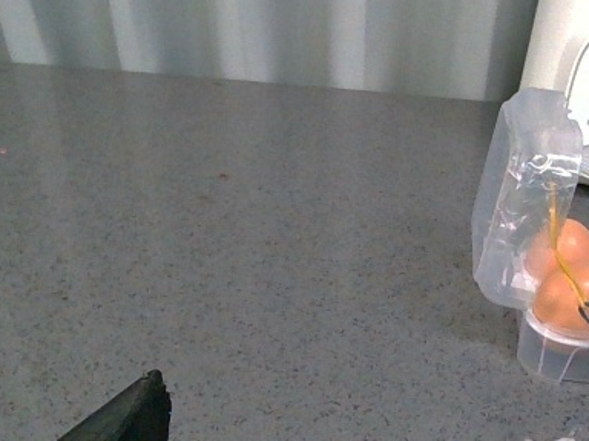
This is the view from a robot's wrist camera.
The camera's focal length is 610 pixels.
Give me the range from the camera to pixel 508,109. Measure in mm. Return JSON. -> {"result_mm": 314}
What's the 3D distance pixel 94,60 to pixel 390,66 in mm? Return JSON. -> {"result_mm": 387}
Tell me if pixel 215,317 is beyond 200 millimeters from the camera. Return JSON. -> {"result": true}
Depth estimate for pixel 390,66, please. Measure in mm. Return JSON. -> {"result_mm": 772}
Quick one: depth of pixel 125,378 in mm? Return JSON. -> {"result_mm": 329}
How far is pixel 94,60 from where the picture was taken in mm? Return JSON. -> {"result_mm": 847}
